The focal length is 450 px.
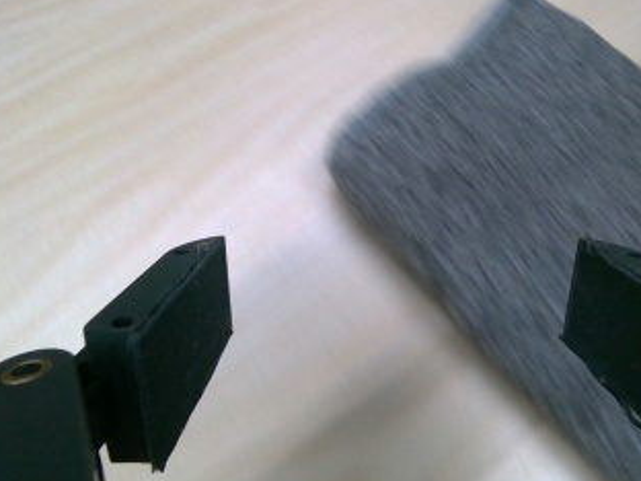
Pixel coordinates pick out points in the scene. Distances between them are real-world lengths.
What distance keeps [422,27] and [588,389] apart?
0.556 ft

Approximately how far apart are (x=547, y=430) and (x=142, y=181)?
0.567ft

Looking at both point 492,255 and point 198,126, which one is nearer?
point 492,255

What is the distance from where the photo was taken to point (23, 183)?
189 millimetres

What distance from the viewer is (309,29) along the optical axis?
0.695 feet

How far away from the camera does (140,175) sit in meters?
0.186

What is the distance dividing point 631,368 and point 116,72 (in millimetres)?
223

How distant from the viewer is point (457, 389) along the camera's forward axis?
0.143 meters

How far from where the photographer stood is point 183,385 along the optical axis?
0.081 meters

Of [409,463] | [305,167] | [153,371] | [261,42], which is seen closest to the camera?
[153,371]

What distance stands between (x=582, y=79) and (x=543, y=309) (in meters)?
0.107

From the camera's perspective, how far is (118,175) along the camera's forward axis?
18.7 centimetres

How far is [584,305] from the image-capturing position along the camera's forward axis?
8.9 cm

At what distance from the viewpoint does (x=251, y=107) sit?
0.642ft

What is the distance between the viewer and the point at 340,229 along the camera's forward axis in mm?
169

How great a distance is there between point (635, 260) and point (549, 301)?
0.232 ft

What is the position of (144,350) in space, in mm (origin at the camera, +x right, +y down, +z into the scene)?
(-26, 16, 68)

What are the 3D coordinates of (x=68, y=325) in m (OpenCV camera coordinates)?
(-0.087, 0.030, 0.164)

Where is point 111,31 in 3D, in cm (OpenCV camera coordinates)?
(-9.8, -9.9, 22.0)

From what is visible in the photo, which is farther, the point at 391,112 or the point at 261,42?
the point at 261,42

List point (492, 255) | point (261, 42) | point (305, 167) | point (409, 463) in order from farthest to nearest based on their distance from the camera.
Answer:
point (261, 42), point (305, 167), point (492, 255), point (409, 463)

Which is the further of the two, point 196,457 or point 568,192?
point 568,192

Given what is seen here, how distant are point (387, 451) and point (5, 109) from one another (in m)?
0.211
